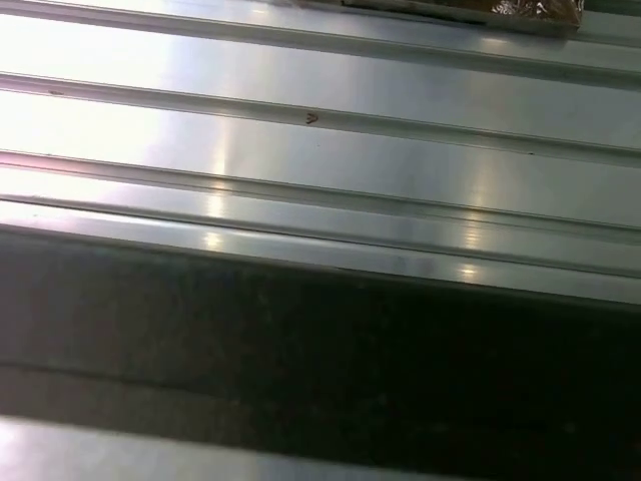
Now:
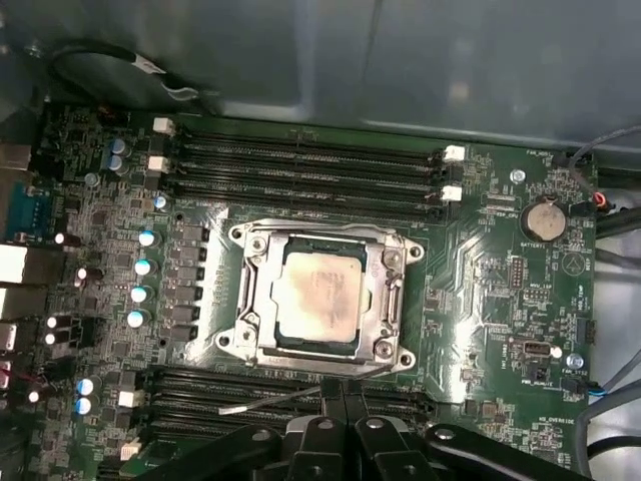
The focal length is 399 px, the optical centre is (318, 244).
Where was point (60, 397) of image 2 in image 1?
out of view
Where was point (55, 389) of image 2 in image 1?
out of view
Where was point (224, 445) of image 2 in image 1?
on the gripper
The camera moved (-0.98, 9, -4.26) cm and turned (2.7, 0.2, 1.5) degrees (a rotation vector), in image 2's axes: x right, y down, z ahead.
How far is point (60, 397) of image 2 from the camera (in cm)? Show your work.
Match in image 1: out of view, so can't triangulate
Depth ≈ 20.2 cm
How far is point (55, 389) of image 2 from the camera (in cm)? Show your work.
Match in image 1: out of view, so can't triangulate
Depth ≈ 20.2 cm
